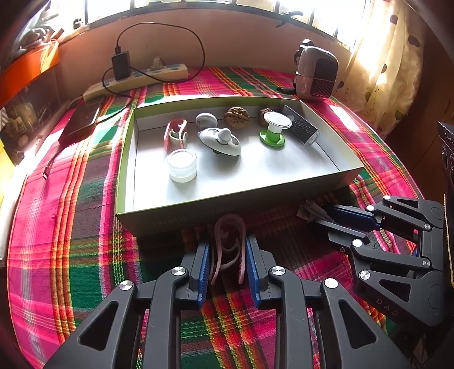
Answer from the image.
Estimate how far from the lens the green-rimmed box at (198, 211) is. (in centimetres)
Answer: About 11.6 centimetres.
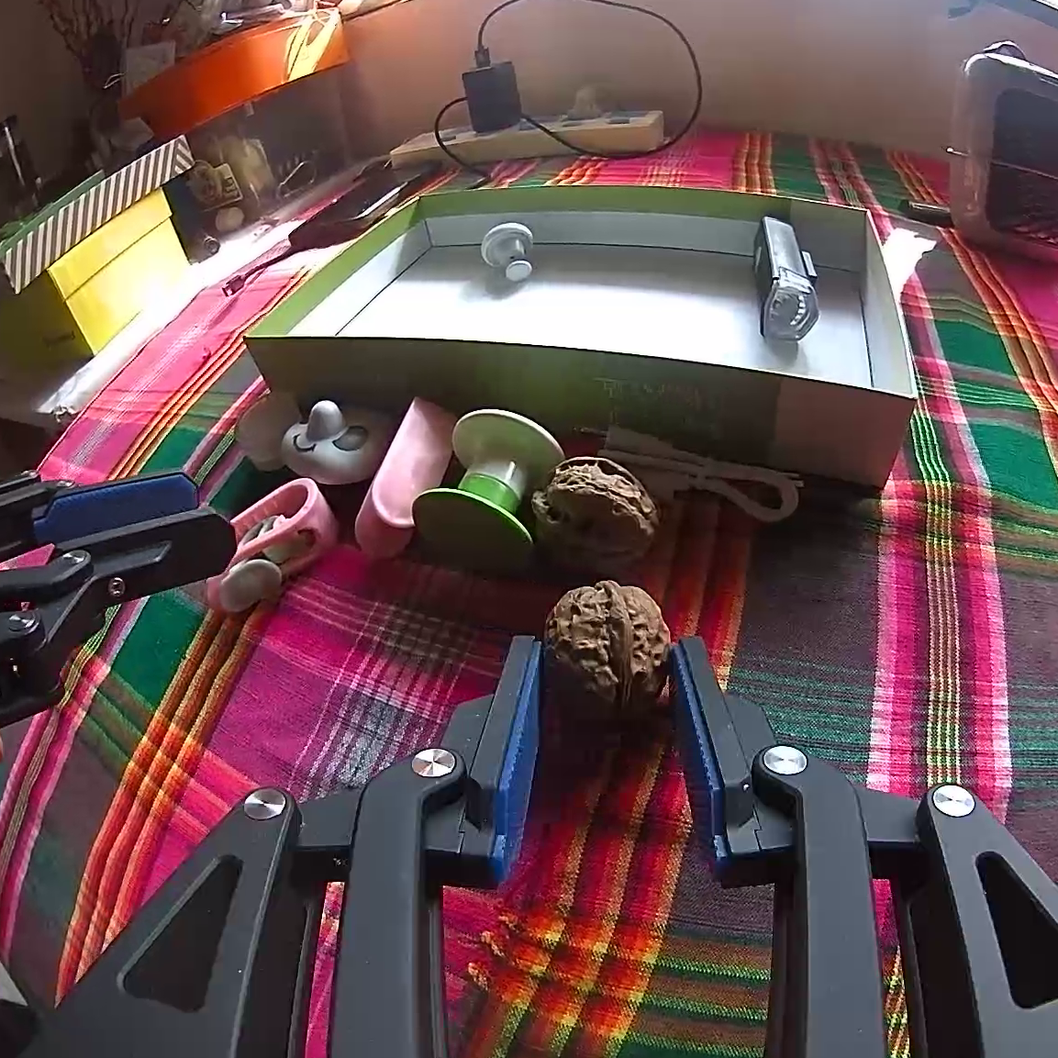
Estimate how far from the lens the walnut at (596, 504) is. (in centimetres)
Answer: About 13.4 centimetres.
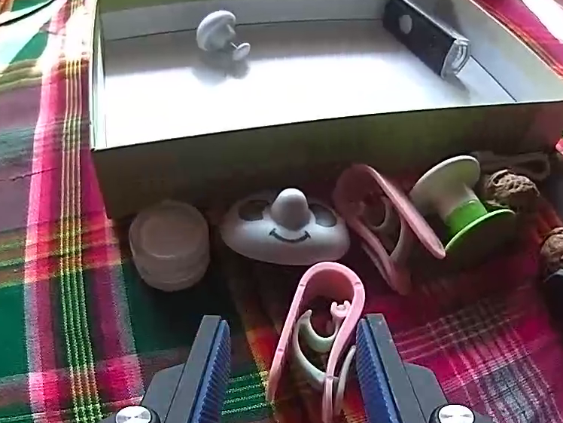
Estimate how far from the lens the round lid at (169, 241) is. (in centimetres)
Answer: About 15.0 centimetres.
